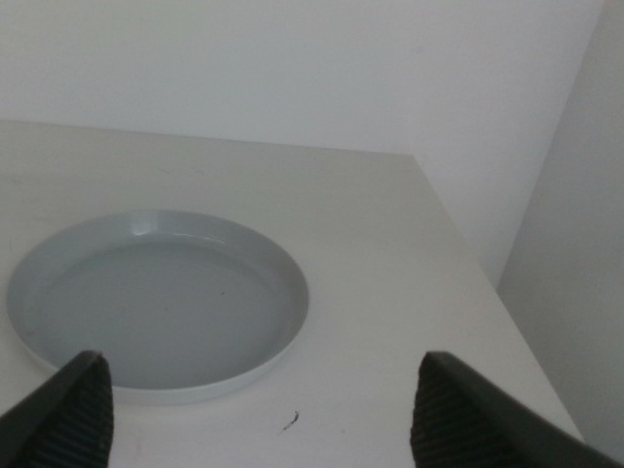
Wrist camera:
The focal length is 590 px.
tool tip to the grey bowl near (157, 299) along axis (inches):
10.0
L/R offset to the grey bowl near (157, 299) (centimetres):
left by 6.1
